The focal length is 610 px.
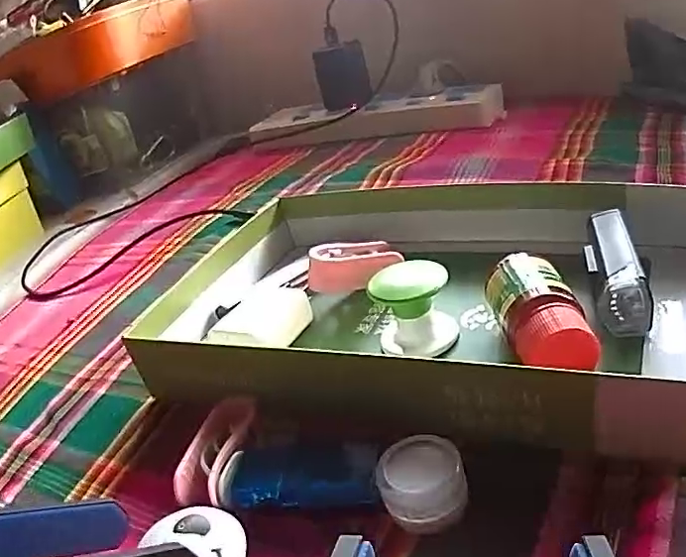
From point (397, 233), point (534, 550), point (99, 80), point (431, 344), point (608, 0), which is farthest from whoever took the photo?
point (99, 80)

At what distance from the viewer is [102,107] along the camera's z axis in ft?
2.200

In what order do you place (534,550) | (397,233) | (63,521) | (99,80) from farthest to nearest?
(99,80)
(397,233)
(63,521)
(534,550)

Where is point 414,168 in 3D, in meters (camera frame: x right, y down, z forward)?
(0.051, -0.082, 0.452)

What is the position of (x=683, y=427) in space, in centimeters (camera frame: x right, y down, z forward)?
(10.3, 4.3, 16.0)

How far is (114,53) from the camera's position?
24.65 inches

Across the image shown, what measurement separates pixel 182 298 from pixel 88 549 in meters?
0.141

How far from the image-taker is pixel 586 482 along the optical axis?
0.174 metres

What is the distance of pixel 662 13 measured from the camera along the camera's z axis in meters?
0.489

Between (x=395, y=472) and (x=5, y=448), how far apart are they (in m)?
0.234

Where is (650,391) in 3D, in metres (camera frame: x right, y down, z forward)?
(0.089, 0.031, 0.160)

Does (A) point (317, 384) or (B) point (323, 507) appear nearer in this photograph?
(B) point (323, 507)

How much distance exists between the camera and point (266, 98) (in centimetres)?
75.4

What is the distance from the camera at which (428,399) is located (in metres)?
0.200

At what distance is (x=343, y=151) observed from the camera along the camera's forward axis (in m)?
0.567

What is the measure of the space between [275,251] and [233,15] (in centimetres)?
48.6

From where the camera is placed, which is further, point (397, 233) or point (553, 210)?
point (397, 233)

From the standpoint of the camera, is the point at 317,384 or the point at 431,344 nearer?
the point at 317,384

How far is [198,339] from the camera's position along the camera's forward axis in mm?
309

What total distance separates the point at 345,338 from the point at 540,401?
0.116 metres

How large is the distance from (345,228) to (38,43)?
1.685ft

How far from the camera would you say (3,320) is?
0.458 metres

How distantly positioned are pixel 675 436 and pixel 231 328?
0.189 metres
